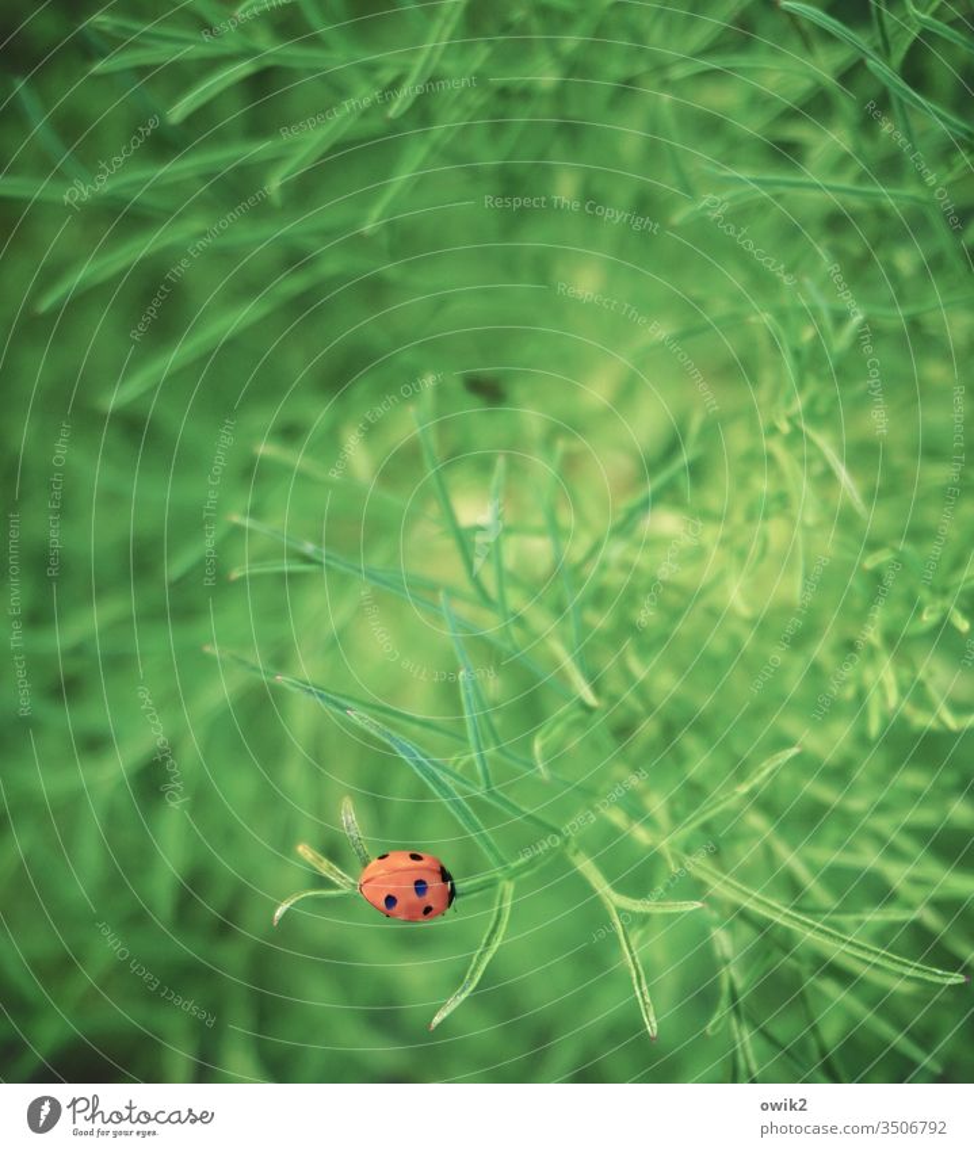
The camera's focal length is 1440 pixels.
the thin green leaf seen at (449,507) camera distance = 11 cm
